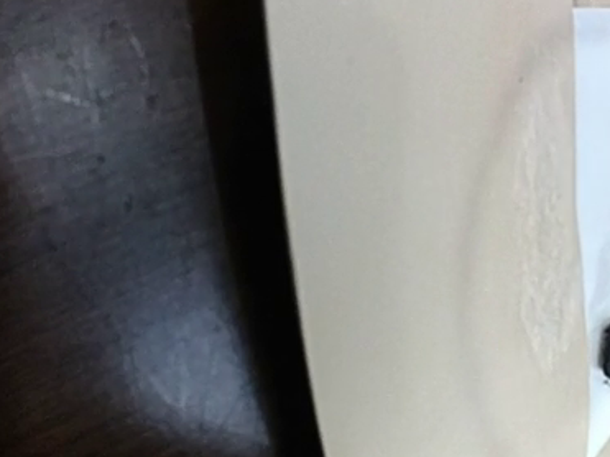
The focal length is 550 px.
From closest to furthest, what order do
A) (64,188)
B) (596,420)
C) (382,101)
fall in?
(64,188)
(382,101)
(596,420)

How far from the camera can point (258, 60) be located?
8.1 centimetres

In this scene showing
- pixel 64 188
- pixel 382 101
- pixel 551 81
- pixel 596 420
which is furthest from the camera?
pixel 596 420

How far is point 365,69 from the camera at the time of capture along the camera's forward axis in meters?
0.087

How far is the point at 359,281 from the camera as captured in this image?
9.0 centimetres

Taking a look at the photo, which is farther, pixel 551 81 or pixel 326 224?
pixel 551 81

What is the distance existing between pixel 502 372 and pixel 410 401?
27mm

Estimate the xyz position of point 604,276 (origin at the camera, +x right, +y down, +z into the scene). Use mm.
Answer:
(78, 12, 129)

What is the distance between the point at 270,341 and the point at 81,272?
0.104 ft

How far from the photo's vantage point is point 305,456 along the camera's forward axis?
0.091 meters

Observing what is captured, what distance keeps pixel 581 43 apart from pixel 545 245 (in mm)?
53

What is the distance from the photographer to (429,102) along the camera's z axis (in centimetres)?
9.5

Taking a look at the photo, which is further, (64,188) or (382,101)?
(382,101)

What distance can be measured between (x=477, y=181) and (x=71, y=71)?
0.074m

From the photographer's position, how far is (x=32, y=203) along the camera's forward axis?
6.5 cm

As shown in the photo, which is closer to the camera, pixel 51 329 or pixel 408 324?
pixel 51 329

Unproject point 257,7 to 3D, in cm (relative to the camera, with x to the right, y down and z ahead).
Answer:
(-0.8, -3.4, 8.0)

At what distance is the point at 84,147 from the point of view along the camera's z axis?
0.224 ft

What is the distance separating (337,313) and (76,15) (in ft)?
0.194

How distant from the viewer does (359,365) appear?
91 mm

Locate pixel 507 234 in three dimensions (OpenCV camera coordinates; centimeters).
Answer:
(4.2, 0.1, 10.9)

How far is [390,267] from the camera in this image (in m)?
0.093

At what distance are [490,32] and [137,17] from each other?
0.226 ft
